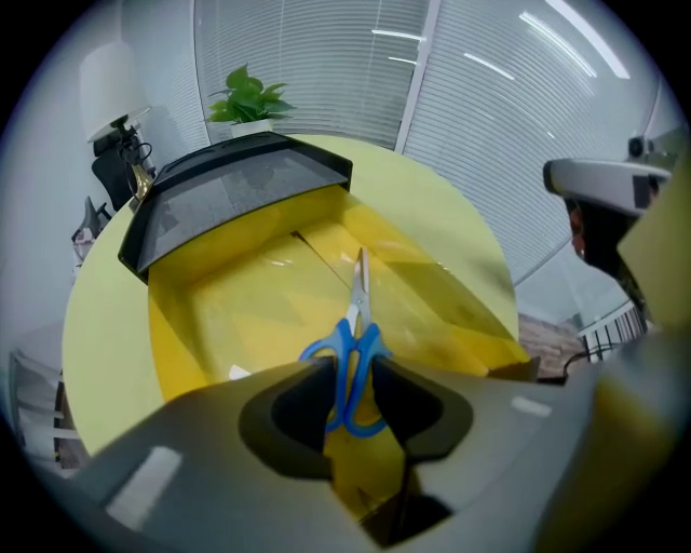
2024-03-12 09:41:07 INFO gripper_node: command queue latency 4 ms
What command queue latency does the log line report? The log line reports a command queue latency of 4 ms.
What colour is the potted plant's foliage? Bright green
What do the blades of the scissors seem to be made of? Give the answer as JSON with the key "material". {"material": "metal"}
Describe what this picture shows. A gripper holds a pair of blue-handled scissors over an open yellow container with a black end on a round table, with a potted plant and window blinds behind.
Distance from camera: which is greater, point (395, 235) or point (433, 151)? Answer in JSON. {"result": "point (433, 151)"}
